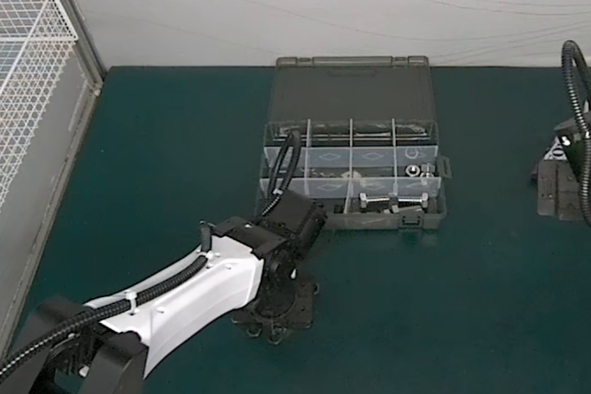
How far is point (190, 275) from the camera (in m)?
0.55
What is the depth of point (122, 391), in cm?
44.1
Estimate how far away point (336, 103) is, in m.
1.15
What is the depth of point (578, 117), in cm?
57.9
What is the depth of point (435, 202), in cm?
103.3
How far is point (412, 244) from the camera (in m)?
1.02
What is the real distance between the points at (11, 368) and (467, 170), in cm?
74.4
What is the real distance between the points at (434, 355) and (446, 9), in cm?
61.6
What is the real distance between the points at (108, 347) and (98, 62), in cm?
92.0
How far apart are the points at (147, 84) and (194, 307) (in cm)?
79.3
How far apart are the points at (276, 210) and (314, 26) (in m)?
0.54
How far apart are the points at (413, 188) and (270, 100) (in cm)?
32.3
